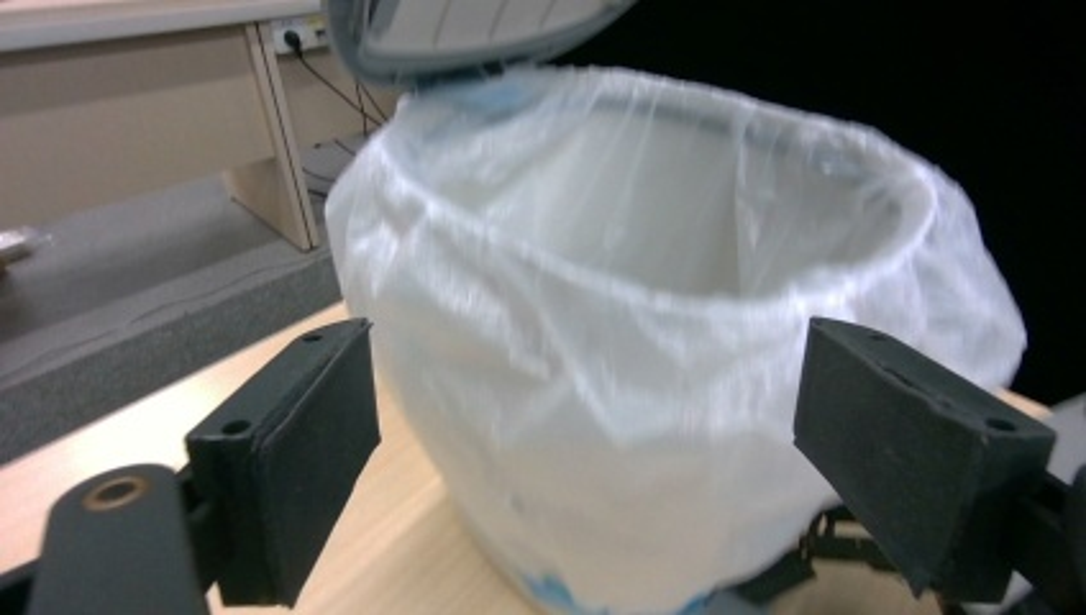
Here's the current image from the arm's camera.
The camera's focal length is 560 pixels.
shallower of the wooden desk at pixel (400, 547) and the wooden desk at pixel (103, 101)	wooden desk at pixel (400, 547)
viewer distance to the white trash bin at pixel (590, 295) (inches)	6
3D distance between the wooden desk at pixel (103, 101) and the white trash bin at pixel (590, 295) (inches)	59
